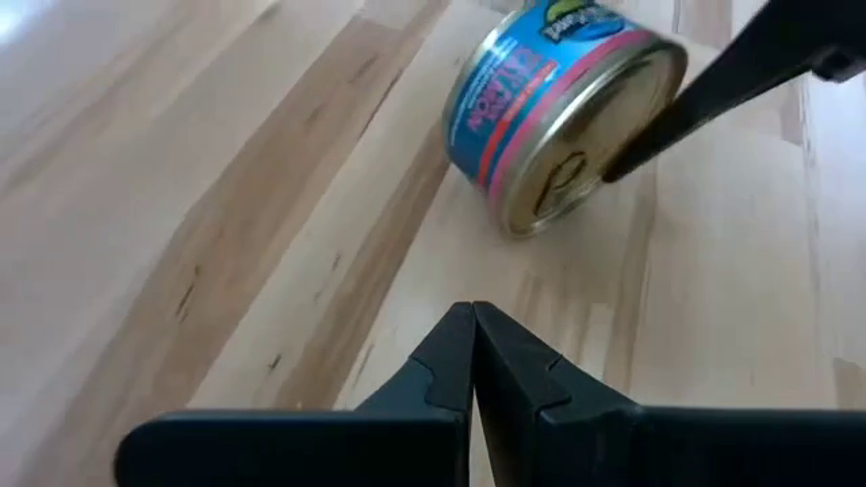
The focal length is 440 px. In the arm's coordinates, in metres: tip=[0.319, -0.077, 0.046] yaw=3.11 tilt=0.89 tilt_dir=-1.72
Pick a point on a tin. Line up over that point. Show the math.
Tin: at (570, 76)
Going straight down, the gripper lands at: (441, 380)
Error right in the image ≈ 0.027 m
Error up in the image ≈ 0.071 m
Image right, in the arm's axes = (cos(yaw), sin(yaw)) = (cos(3.11), sin(3.11)) = (-1.000, 0.032)
Image up, in the arm's axes = (-sin(yaw), cos(yaw)) = (-0.032, -1.000)
Move = error right · image right + error up · image up = 0.027 · (-1.000, 0.032) + 0.071 · (-0.032, -1.000) = (-0.029, -0.070) m
New position = tip + move = (0.319, -0.077) + (-0.029, -0.070) = (0.290, -0.147) m
Length of the move = √((-0.029)² + (-0.070)²) = 0.076 m
Already lined up (within 0.02 m)? 0.076 ≥ 0.02, so no
